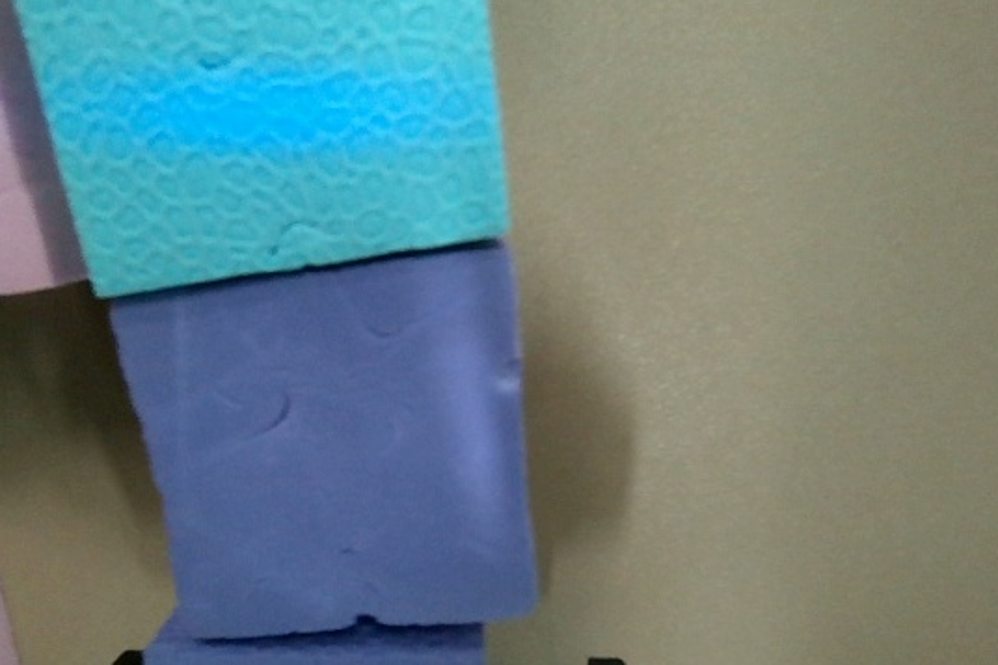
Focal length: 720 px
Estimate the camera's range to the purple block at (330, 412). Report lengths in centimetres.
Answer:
10.8 centimetres
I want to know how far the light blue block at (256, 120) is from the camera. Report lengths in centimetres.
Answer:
9.2 centimetres
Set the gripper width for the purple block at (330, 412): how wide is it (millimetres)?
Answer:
57 millimetres
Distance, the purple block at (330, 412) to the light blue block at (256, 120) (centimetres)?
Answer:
4.1 centimetres
